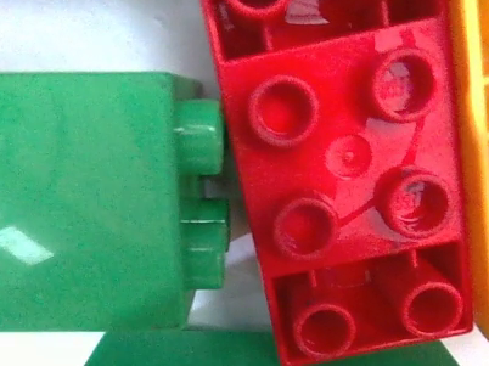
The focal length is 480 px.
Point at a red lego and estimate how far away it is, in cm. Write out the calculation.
Pixel: (331, 48)
Edge pixels: (237, 163), (455, 120)
Apparent size = √((455 − 237)² + (163 − 120)²) = 222 px
Actual size ≈ 3.1 cm
Depth = focal length × actual size / apparent size = 480 × 3.1 / 222 = 6.7 cm
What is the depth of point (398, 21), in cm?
6.8
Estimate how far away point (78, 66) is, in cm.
8.0
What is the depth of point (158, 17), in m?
0.078
